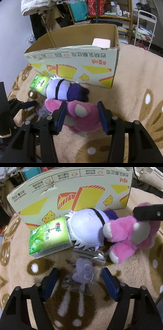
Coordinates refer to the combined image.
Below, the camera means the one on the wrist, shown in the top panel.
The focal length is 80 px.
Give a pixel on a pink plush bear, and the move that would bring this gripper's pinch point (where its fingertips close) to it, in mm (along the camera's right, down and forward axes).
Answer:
(82,116), offset (-1, 6, -33)

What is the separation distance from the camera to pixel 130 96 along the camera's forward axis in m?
0.163

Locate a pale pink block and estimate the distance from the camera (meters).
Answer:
[101, 43], 0.192 meters

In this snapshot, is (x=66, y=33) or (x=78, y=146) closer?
(x=78, y=146)

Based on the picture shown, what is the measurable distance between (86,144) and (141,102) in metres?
0.169

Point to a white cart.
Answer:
[143, 24]

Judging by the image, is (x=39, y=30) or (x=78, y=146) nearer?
(x=78, y=146)

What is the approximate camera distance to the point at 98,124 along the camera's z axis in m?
0.096

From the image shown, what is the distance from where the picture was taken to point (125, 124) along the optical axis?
0.065 meters

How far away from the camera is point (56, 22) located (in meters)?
0.714

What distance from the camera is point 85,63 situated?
0.135 m

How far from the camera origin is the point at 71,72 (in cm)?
17.3

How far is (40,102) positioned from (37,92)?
43 mm

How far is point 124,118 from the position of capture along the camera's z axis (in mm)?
142

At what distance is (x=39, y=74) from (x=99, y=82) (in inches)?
8.09

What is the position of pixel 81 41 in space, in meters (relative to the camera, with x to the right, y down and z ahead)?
(-0.001, -0.141, 0.245)

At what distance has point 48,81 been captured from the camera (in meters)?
0.201

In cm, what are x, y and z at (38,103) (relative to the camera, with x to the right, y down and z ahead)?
(-13.4, 6.7, 20.8)

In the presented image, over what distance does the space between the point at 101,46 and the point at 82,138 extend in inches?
9.33

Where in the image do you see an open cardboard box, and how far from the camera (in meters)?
[77, 60], 0.134 meters

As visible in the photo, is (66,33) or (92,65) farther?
(66,33)
